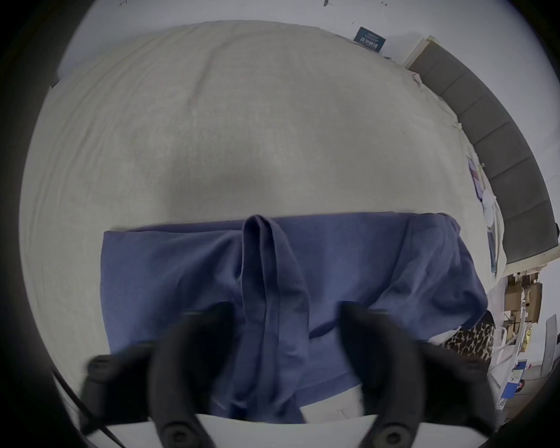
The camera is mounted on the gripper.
Operator: How far apart are the spot at (x=167, y=127) and the spot at (x=147, y=252) in real space, point to point, in centimeters? Answer in JSON.
Robot: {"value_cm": 14}
Operator: Which has more distance from the camera: the spot at (x=198, y=248) or the spot at (x=236, y=80)? Answer in JSON.
Robot: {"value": "spot at (x=236, y=80)"}
Operator: In this picture, how far from the camera is the spot at (x=167, y=127), in centimeters? Answer in JSON.
Robot: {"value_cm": 16}
Operator: What's the spatial distance between the spot at (x=198, y=248) and the spot at (x=167, y=316), in centimeters? Answer in JSON.
Robot: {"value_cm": 6}
Operator: Which has more distance from the camera: the spot at (x=403, y=178) or the spot at (x=147, y=252)? Answer in JSON.
Robot: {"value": "spot at (x=403, y=178)"}
